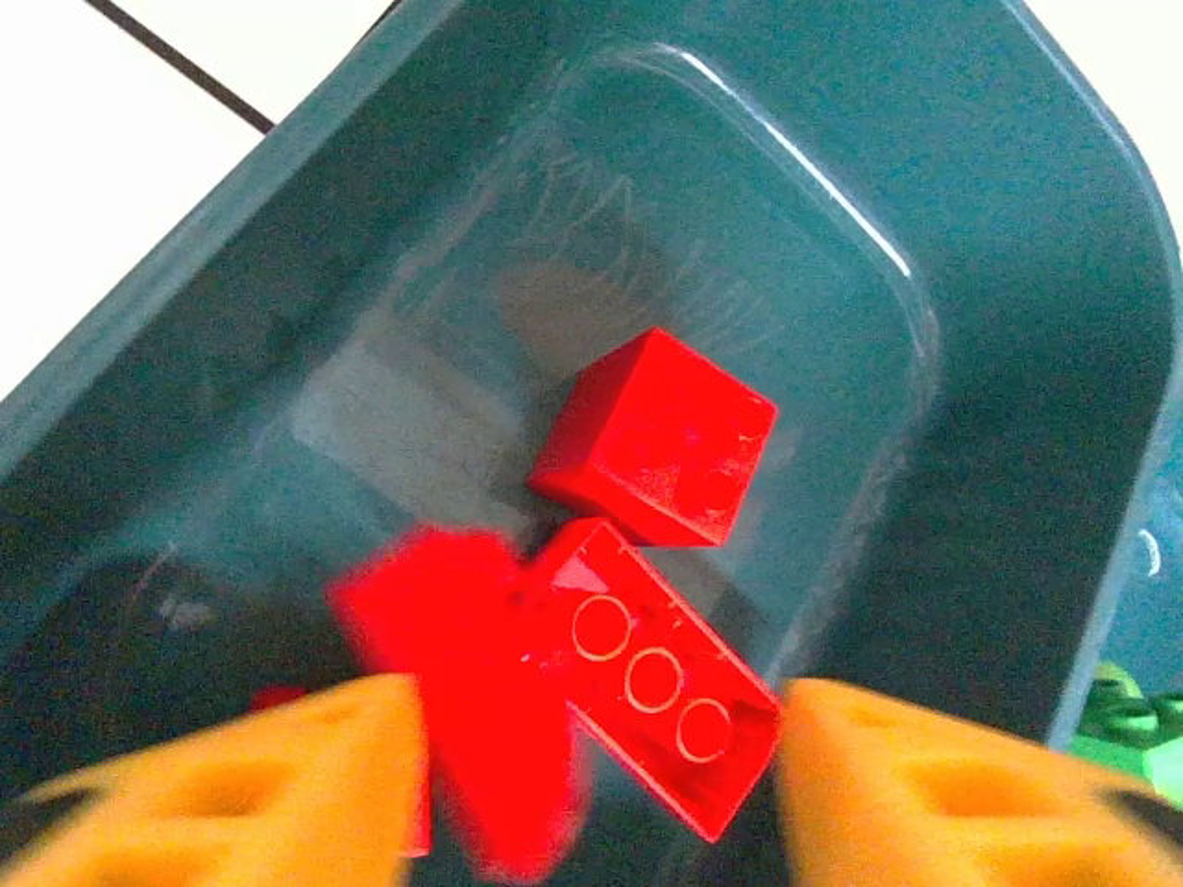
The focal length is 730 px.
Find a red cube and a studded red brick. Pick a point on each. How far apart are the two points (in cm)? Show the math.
Red cube: at (657, 435), depth ≈ 13.8 cm
Studded red brick: at (647, 684), depth ≈ 15.0 cm
Offset in the image plane ≈ 5.1 cm
Depth offset = 15.0 - 13.8 = 1.2 cm
Distance = √(offset in the image plane² + depth offset²) = √(5.1² + 1.2²) = 5.2 cm
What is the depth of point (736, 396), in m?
0.14
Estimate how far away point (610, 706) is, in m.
0.15
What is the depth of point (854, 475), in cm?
20.5
